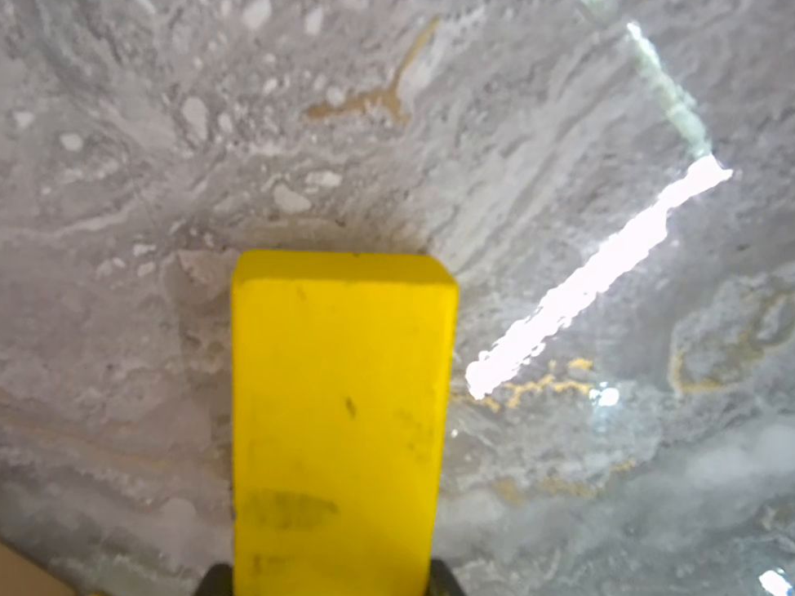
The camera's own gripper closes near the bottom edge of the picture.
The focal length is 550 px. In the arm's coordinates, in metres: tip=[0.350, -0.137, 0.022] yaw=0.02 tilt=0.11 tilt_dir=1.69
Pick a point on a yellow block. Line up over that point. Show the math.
Yellow block: pixel (343, 322)
Where the gripper would land: (329, 585)
Gap right in the image ≈ 0.002 m
Gap up in the image ≈ 0.050 m
Image right, in the arm's axes = (cos(yaw), sin(yaw)) = (cos(0.02), sin(0.02)) = (1.000, 0.020)
Image up, in the arm's axes = (-sin(yaw), cos(yaw)) = (-0.020, 1.000)
Move = gap right × image right + gap up × image up = 0.002 × (1.000, 0.020) + 0.050 × (-0.020, 1.000) = (0.001, 0.050) m
New position = tip + move = (0.350, -0.137) + (0.001, 0.050) = (0.351, -0.087) m
Length of the move = √(0.001² + 0.050²) = 0.050 m
Lined up before the move (within 0.02 m)? 0.050 ≥ 0.02, so no
